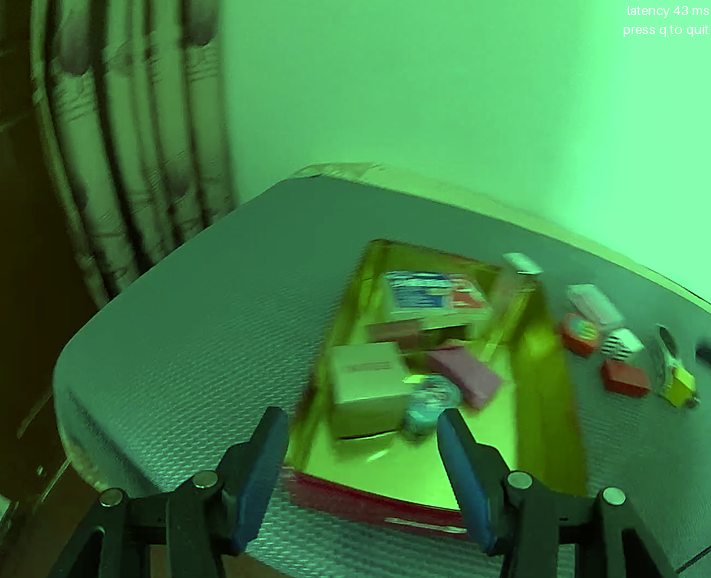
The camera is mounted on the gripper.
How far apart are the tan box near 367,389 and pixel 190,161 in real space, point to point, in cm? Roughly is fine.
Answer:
68
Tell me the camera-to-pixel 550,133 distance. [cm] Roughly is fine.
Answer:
46
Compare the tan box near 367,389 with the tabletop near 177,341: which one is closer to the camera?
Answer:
tan box
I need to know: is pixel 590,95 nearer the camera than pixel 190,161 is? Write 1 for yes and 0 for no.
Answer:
1
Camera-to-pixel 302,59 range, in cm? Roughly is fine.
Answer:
54
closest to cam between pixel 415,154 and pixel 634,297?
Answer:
pixel 634,297
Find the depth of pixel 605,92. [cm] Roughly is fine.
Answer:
37
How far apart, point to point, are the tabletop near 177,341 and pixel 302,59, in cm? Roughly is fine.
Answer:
56
